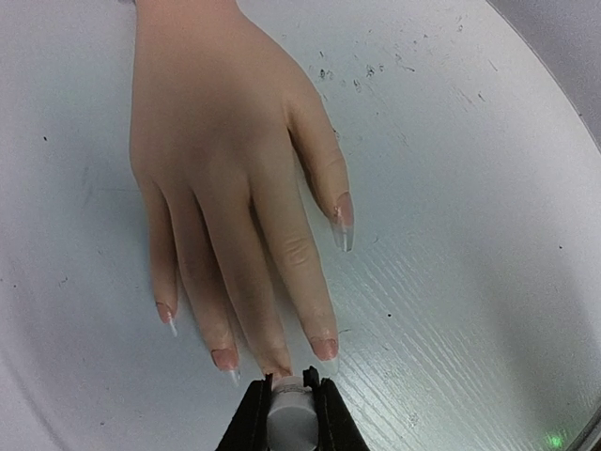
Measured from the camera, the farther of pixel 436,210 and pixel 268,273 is pixel 436,210.
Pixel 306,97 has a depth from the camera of 129 mm.
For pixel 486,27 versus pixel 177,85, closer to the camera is pixel 177,85.
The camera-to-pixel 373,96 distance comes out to 153 mm.
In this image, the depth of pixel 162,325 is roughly 136 mm.
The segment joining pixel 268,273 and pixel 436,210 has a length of 87 mm.
